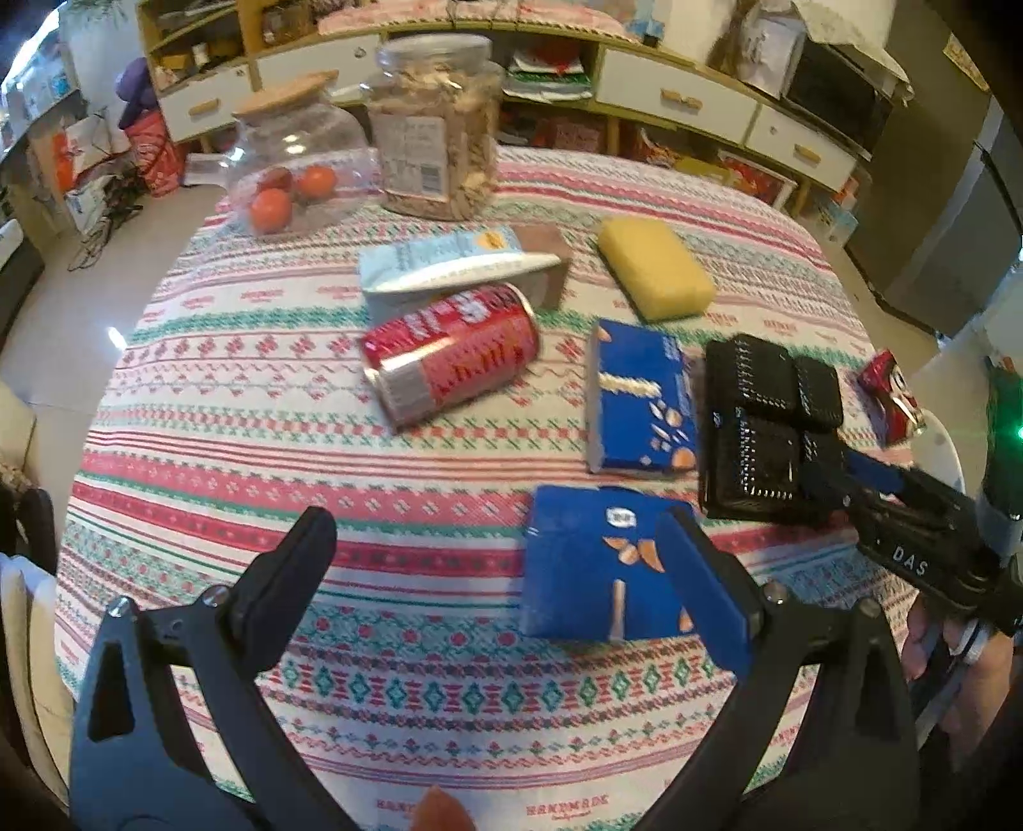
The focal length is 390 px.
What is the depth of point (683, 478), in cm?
20.2
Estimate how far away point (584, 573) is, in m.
0.154
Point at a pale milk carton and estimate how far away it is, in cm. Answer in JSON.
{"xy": [461, 263], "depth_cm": 20.0}
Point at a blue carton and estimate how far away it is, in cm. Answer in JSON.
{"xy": [601, 569], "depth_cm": 15.5}
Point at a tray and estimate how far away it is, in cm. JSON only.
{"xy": [761, 416], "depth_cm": 18.3}
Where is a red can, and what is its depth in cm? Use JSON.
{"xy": [454, 355], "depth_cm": 17.7}
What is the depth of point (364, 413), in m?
0.207
